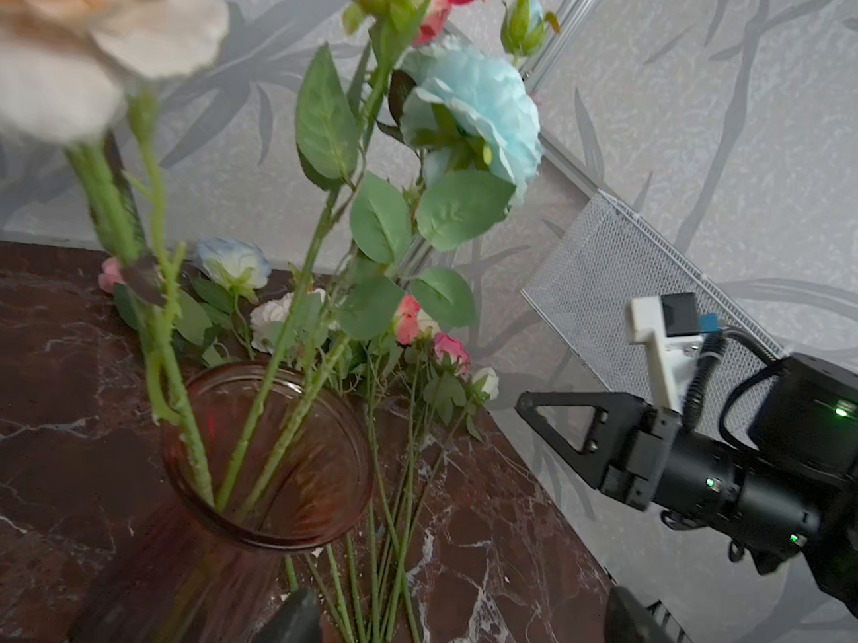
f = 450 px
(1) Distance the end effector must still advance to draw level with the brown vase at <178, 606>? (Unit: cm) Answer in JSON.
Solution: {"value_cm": 8.6}
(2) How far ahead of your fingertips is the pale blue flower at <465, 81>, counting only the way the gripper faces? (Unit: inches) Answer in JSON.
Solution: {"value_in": 7.0}
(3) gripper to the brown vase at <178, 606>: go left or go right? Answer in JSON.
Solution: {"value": "left"}
